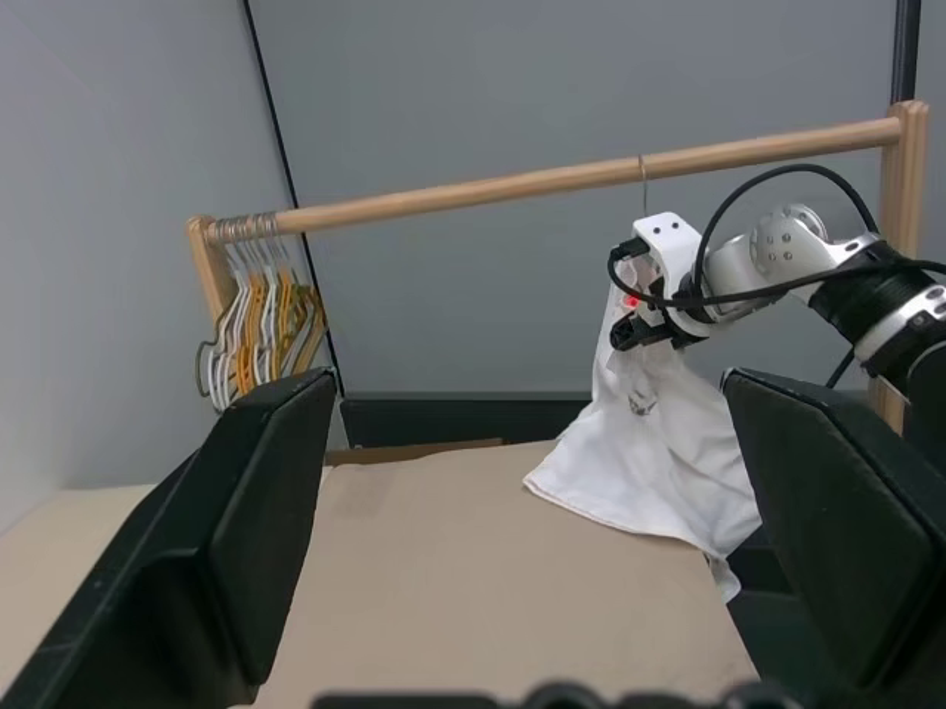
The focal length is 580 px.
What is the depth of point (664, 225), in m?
0.460
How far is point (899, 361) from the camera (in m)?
0.330
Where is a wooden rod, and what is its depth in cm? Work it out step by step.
Location: (872, 133)
Edge pixels: (277, 225), (899, 129)
Size in pixels = √((899 − 277)² + (225 − 129)²) = 629 px
Physical size ≈ 62.8 cm
Depth = focal length × physical size ÷ size in pixels = 580 × 62.8 ÷ 629 = 57.9 cm
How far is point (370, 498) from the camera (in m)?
0.657
